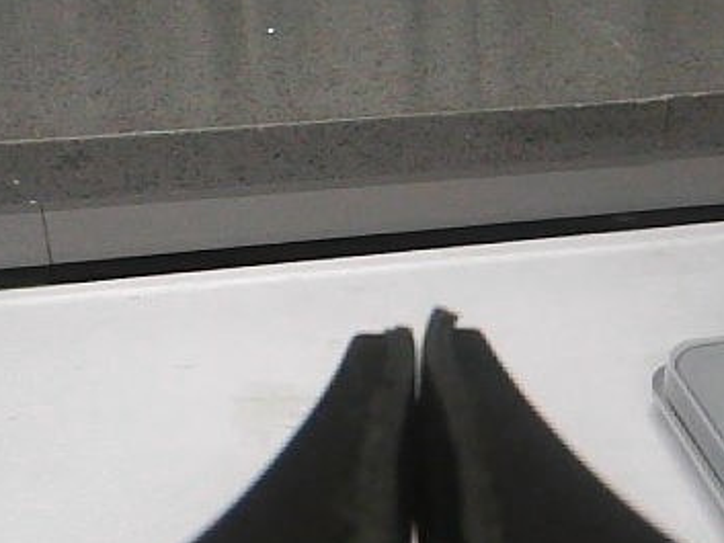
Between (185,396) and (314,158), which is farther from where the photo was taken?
(314,158)

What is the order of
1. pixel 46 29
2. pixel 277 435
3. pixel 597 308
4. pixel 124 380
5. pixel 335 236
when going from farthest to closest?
pixel 46 29, pixel 335 236, pixel 597 308, pixel 124 380, pixel 277 435

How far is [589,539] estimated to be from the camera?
2.98 inches

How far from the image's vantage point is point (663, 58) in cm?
64.1

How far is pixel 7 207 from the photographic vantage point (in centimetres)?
58.0

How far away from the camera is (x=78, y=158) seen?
1.846 ft

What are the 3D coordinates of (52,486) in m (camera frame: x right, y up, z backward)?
(-0.138, -0.095, -0.476)

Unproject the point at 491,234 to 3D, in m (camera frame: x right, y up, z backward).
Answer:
(0.083, 0.023, -0.642)

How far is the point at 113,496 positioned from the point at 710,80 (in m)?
0.415

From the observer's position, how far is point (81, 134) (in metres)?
0.560

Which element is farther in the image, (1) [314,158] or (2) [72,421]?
(1) [314,158]

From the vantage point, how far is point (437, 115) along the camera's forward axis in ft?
1.885

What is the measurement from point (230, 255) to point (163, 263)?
0.040 m

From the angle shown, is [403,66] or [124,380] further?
[403,66]

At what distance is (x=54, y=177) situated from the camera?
56.7cm

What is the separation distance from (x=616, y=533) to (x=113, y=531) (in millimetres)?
407

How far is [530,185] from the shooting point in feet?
2.048

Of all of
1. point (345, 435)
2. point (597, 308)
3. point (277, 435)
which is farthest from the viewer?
point (597, 308)

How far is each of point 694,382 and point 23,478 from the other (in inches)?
12.16

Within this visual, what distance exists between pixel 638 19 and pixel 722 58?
0.276 ft

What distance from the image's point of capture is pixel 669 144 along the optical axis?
0.606m

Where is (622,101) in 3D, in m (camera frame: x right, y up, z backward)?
(0.155, 0.101, -0.585)

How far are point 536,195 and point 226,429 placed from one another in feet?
0.814
